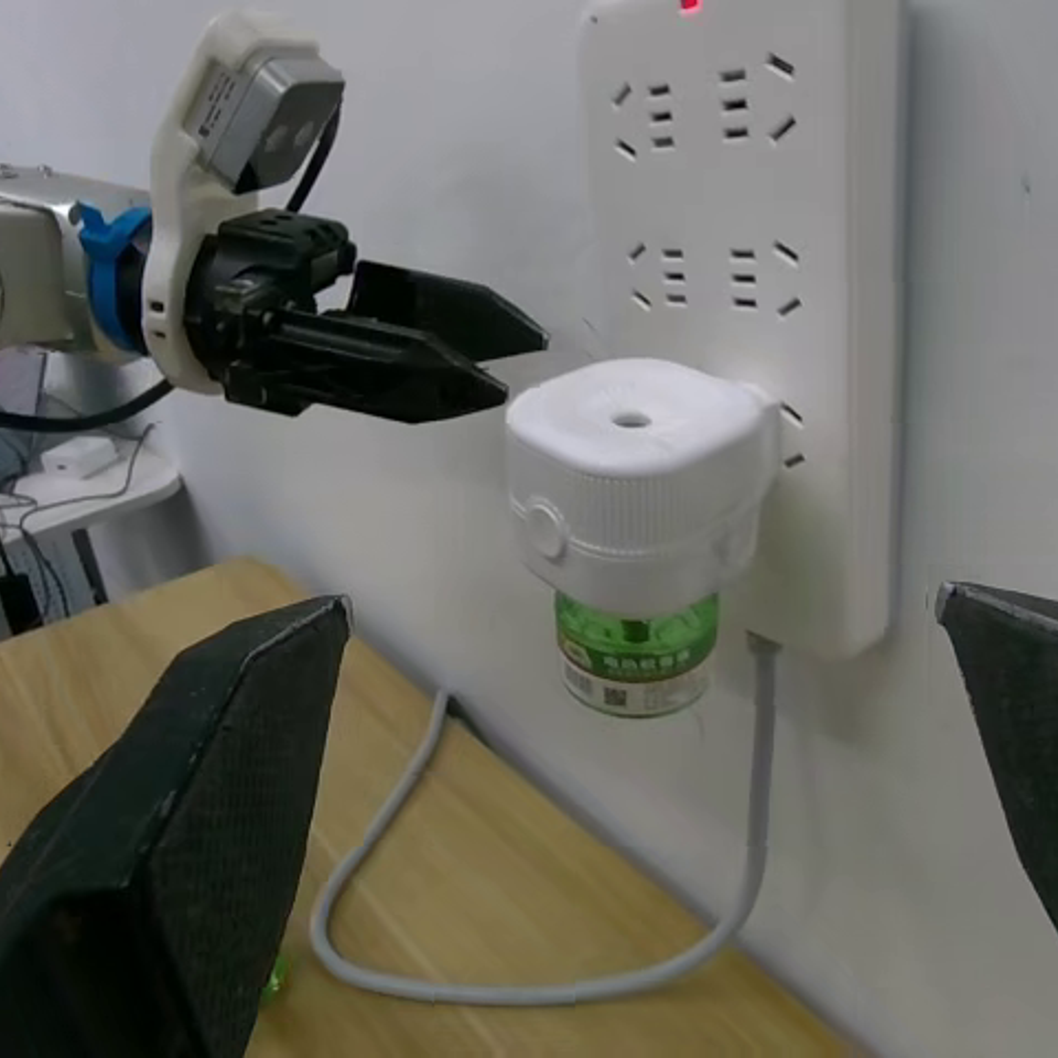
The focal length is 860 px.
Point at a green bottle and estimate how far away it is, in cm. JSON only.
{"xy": [627, 666], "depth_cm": 22.3}
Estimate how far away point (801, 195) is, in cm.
20.5
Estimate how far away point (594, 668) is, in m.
0.228
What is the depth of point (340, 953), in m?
0.373
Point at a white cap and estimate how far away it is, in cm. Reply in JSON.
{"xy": [642, 461], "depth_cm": 18.9}
